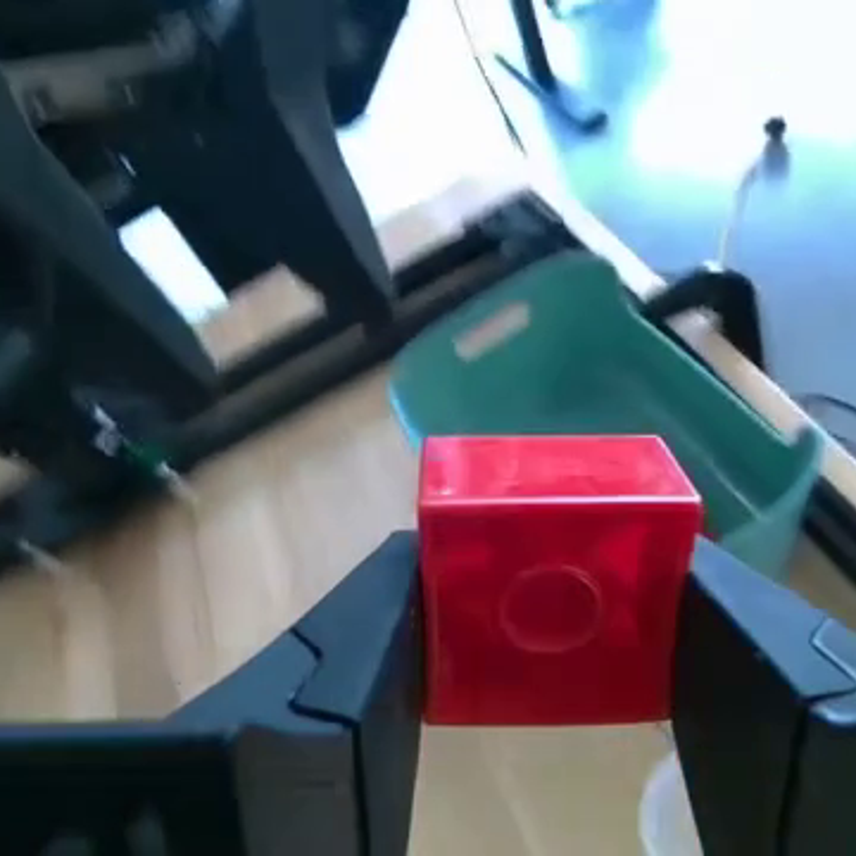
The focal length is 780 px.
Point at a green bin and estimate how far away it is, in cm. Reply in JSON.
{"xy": [545, 360], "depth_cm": 46.6}
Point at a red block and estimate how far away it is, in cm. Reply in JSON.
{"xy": [559, 514], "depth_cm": 8.6}
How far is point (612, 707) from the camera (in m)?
0.093
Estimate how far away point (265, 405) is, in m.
0.558
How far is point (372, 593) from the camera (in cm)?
8.4
